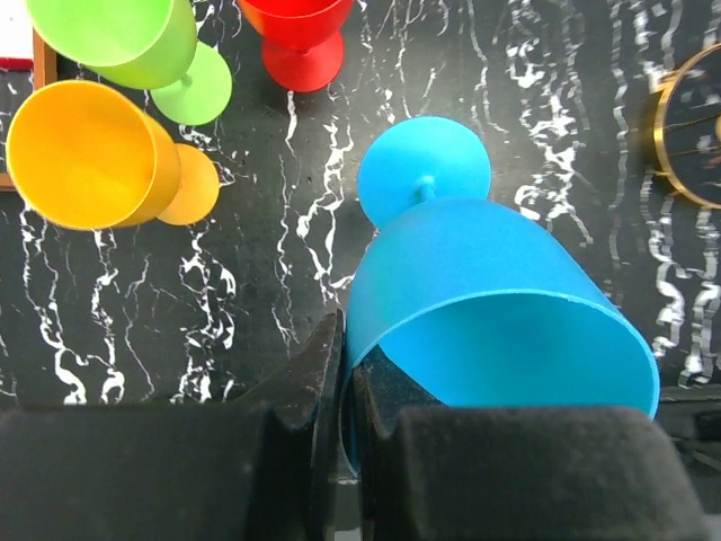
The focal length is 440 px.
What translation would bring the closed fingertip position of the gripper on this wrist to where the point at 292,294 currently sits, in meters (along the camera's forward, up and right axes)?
(0.278, -0.001, -0.056)

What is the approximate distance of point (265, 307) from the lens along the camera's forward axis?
0.427 m

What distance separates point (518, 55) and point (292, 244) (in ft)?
0.914

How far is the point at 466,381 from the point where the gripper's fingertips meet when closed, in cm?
5.2

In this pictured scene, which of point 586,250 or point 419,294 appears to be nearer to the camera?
point 419,294

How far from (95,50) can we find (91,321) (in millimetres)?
263

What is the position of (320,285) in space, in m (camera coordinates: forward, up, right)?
(0.427, -0.012, -0.031)

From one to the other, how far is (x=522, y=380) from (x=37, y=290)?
1.456 feet

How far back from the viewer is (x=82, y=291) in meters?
0.417

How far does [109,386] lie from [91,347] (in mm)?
41

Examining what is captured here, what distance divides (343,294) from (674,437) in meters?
0.381

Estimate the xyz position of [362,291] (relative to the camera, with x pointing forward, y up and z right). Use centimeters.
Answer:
(12.5, -0.5, 0.3)

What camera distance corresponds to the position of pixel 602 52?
0.417 meters

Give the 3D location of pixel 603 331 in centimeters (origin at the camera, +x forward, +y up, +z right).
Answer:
(12.9, -1.7, 7.4)

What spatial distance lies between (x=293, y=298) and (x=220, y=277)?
0.237ft

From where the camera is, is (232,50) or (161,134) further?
(232,50)

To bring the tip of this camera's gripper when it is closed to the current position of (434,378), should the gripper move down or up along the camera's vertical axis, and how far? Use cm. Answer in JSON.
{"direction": "down", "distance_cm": 2.1}

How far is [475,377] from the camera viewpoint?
0.166 m

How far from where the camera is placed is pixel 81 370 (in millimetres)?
425

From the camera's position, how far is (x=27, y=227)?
1.339ft

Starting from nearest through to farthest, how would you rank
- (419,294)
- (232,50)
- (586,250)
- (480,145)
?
(419,294) < (480,145) < (232,50) < (586,250)

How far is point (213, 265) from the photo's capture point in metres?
0.420

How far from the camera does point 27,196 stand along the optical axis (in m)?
0.248

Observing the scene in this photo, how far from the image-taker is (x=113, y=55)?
26.1cm

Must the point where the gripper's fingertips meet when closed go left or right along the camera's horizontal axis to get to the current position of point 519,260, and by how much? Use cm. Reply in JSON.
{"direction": "right", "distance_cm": 4.1}

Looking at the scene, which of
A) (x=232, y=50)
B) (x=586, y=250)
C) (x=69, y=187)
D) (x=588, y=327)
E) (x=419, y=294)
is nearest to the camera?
(x=419, y=294)

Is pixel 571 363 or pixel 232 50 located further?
pixel 232 50
